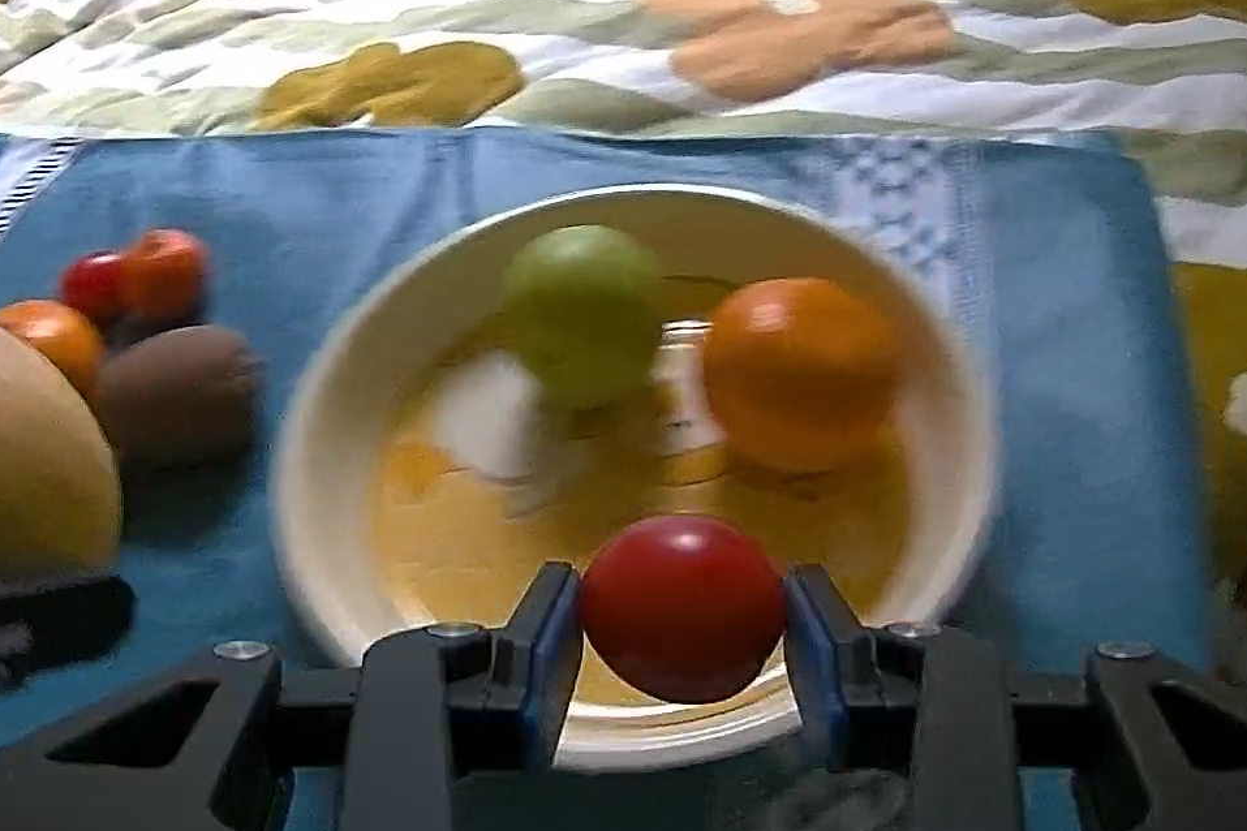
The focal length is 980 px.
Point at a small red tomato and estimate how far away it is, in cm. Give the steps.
Location: (679, 599)
Opposite edges: (615, 538), (755, 678)
Size in the image = √((755 - 615)² + (678 - 538)²) = 198 px
Real size ≈ 2.8 cm
Distance from the camera = focal length · real size / size in the image = 980 · 2.8 / 198 = 13.9 cm
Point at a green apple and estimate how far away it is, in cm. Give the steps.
Location: (579, 287)
Opposite edges: (582, 225), (582, 408)
Size in the image = 408 - 225 = 183 px
Real size ≈ 5.4 cm
Distance from the camera = focal length · real size / size in the image = 980 · 5.4 / 183 = 28.9 cm
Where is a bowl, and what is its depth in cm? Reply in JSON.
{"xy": [730, 240], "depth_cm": 33.2}
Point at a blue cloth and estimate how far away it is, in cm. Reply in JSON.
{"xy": [1049, 246], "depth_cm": 34.3}
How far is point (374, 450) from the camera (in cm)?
29.4
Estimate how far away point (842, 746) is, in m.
0.096
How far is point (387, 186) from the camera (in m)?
0.405
